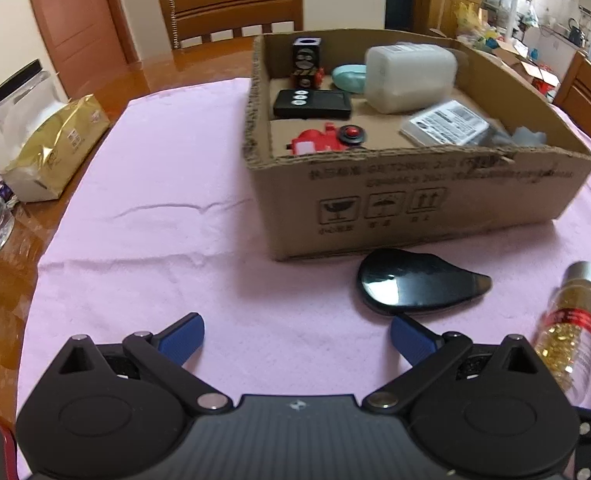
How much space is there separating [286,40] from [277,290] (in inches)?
10.55

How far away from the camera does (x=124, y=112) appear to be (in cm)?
31.9

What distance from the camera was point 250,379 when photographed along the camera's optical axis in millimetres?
135

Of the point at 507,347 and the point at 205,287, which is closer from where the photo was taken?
the point at 507,347

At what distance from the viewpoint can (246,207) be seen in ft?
0.66

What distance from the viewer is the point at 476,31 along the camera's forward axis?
7.260 feet

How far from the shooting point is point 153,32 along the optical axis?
58.26 inches

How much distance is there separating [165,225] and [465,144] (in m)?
0.24

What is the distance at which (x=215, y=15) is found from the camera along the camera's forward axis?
1.887ft

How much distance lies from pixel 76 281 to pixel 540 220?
1.216 ft

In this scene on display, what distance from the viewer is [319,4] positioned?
1445 millimetres

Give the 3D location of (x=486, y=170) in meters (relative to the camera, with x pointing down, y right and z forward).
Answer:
(-0.037, 0.099, 0.124)

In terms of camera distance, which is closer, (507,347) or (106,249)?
(507,347)

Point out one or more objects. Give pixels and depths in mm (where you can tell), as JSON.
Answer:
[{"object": "slatted wooden chair", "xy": [231, 14], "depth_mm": 583}, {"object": "brown wooden door", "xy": [80, 29]}]

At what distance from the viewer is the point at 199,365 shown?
0.14 metres

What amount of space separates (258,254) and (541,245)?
21.9 centimetres

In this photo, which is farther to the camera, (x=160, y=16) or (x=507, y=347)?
(x=160, y=16)

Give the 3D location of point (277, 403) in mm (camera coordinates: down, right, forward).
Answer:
(34, -4, 54)
